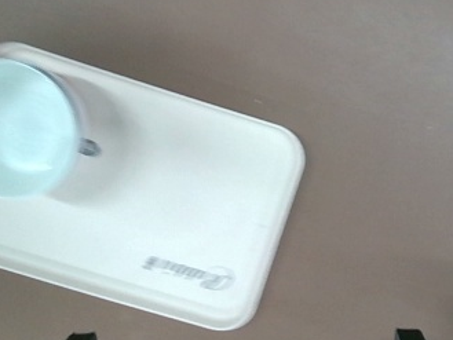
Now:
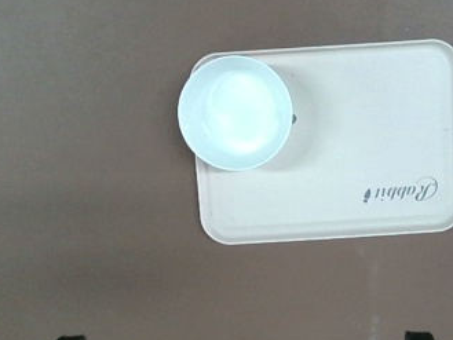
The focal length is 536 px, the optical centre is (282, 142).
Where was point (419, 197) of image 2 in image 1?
[206, 285]
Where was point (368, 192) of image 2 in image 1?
[151, 259]
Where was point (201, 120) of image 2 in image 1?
out of view
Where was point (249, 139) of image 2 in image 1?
[30, 158]
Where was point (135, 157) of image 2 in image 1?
out of view
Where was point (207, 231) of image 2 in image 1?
out of view
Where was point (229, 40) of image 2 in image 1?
[49, 34]
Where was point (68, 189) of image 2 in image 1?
out of view
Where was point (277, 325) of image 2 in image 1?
out of view
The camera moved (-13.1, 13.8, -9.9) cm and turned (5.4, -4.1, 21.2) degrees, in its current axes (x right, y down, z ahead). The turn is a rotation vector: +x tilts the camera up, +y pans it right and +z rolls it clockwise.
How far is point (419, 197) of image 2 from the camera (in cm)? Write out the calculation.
In image 1: (206, 285)
Lens distortion: small
Without the rotation = (206, 285) rotated by (-5.4, 4.1, -21.2) degrees = (310, 350)
Parallax in y = 350 − 197 = 153 px
Pixels from centre = 350 − 142 = 208 px
Depth = (focal length × move down − pixels from centre × move ahead) / parallax = (536 × 13.8 − 208 × (-9.9)) / 153 = (7396.8 − (-2059.2)) / 153 = 9456 / 153 = 61.8 cm
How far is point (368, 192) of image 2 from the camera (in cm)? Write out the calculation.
In image 1: (151, 259)
Lens distortion: small
Without the rotation = (151, 259) rotated by (-5.4, 4.1, -21.2) degrees = (248, 344)
Parallax in y = 344 − 192 = 152 px
Pixels from centre = 344 − 142 = 202 px
Depth = (focal length × move down − pixels from centre × move ahead) / parallax = (536 × 13.8 − 202 × (-9.9)) / 152 = (7396.8 − (-1999.8)) / 152 = 9396.6 / 152 = 61.8 cm
